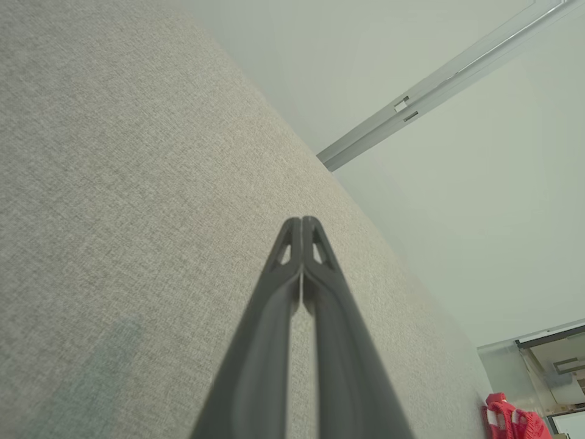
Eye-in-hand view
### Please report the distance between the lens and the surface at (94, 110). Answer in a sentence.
I'd estimate 0.174 m.

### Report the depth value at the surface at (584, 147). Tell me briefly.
0.642 m or so.

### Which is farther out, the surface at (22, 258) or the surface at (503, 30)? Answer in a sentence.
I think the surface at (503, 30).

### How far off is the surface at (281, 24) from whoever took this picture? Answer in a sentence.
I'd say 0.589 m.

